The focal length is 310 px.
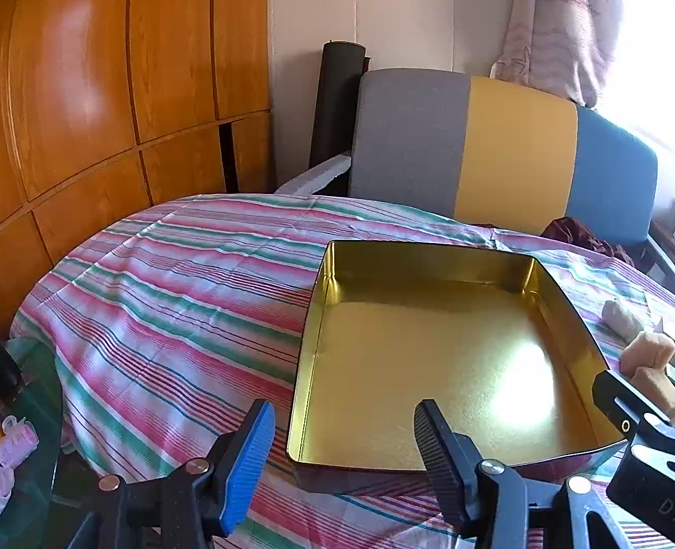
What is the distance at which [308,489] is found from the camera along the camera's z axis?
17.8 cm

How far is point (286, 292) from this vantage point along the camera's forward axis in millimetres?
386

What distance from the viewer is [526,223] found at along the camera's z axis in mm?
894

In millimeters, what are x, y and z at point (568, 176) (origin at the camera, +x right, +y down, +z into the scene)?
(733, -350, 779)

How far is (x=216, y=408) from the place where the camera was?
24.3 cm

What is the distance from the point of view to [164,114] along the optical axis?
810mm

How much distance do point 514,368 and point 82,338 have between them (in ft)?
1.722

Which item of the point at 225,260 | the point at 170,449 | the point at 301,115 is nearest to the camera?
the point at 170,449

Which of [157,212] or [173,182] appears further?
[173,182]

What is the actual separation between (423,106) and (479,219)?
1.383 ft

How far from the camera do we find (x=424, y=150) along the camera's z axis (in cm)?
96.0

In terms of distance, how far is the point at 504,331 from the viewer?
1.036ft

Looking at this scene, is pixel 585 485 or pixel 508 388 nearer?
pixel 585 485

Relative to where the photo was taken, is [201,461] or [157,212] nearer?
[201,461]

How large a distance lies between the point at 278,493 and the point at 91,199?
2.826 feet

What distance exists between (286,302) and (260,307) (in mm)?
32

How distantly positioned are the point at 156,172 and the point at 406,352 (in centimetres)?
95.0

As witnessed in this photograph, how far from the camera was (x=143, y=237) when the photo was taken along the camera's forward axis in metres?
0.565

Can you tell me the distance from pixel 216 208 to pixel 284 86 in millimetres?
963

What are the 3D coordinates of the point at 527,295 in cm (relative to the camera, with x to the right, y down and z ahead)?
(25.3, 2.0, 36.4)

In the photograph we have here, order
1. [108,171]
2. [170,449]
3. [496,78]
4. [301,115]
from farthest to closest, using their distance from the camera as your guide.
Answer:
1. [301,115]
2. [496,78]
3. [108,171]
4. [170,449]

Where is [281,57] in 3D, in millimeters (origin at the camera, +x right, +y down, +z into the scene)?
(-258, -1023, 1192)

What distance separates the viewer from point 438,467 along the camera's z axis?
0.075 metres
